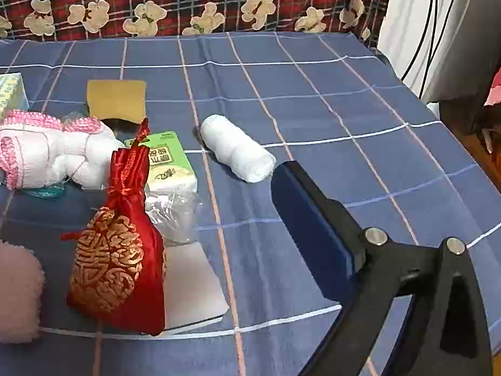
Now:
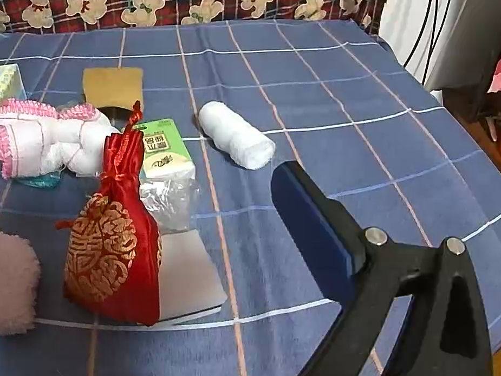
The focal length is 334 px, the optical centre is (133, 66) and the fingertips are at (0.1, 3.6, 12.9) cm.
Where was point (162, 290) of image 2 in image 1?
[167, 300]
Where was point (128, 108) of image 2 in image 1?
[131, 120]
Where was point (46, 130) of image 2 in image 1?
[52, 143]
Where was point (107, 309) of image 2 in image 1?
[112, 318]
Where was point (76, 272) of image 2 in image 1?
[83, 283]
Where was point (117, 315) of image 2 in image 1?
[121, 324]
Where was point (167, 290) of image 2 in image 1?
[170, 301]
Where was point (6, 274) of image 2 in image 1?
[11, 284]
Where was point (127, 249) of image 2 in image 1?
[134, 262]
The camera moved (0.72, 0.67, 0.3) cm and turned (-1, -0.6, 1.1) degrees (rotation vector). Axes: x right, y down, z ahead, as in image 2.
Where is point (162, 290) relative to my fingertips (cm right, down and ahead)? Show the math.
Match in image 1: (167, 300)
Lens distortion: too large to triangulate
Depth by eye ≈ 16.4 cm
Right of the camera ≈ 1.7 cm
Down from the camera ≈ 13.1 cm
Offset = (right, down, depth) - fingertips = (1.7, 13.1, 16.4) - (0.1, 3.6, 12.9) = (1.6, 9.5, 3.5) cm
If I closed now, would that point be between the fingertips? no
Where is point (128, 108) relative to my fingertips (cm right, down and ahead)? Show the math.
Match in image 1: (131, 120)
Lens distortion: small
Corrected for the turn = (131, 120) rotated by (1, 0.6, -1.1) degrees = (135, 114)
Parallax in x = 135 - 128 = 7 px, too small to triangulate
Depth by eye ≈ 31.7 cm
Right of the camera = (x - centre x) × depth / focal length = (128 - 133) × 31.7 / 334 = -0.5 cm
Down from the camera = (y - centre y) × depth / focal length = (108 - 66) × 31.7 / 334 = 4.0 cm
Offset = (right, down, depth) - fingertips = (-0.5, 4.0, 31.7) - (0.1, 3.6, 12.9) = (-0.6, 0.4, 18.8) cm
If I closed now, would that point be between the fingertips? no
